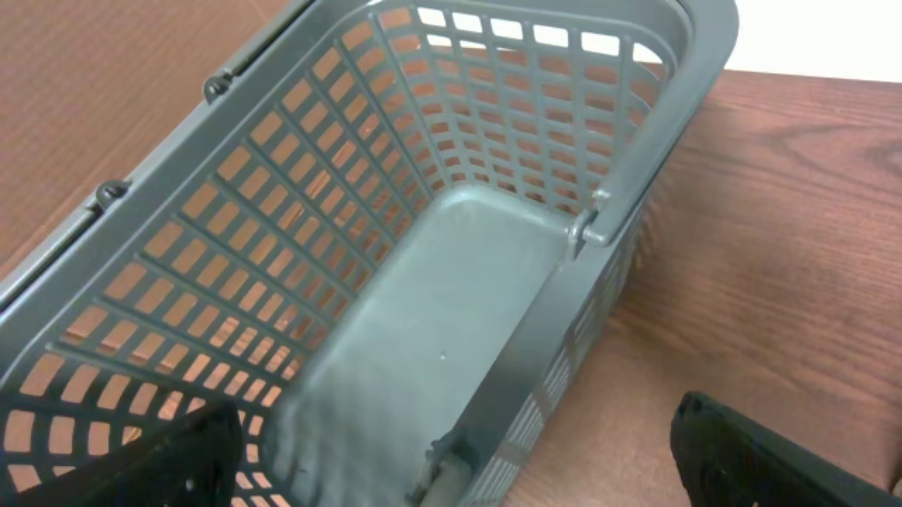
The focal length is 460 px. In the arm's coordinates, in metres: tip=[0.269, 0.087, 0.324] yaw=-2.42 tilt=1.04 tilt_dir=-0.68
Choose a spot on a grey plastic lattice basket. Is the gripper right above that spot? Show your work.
Grey plastic lattice basket: at (348, 265)
Where the gripper would land: (505, 458)
Gap right in the image ~ -0.183 m
Gap up in the image ~ 0.209 m
Image right, in the arm's axes = (cos(yaw), sin(yaw)) = (cos(-2.42), sin(-2.42)) = (-0.751, -0.661)
Image up, in the arm's axes = (-sin(yaw), cos(yaw)) = (0.661, -0.751)
Move = gap right * image right + gap up * image up = -0.183 * (-0.751, -0.661) + 0.209 * (0.661, -0.751) = (0.276, -0.036) m
Target = tip + move = (0.269, 0.087) + (0.276, -0.036) = (0.545, 0.051) m
Distance to move = sqrt(0.276**2 + (-0.036)**2) = 0.278 m
Lined up (within 0.02 m)? 0.278 >= 0.02, so no
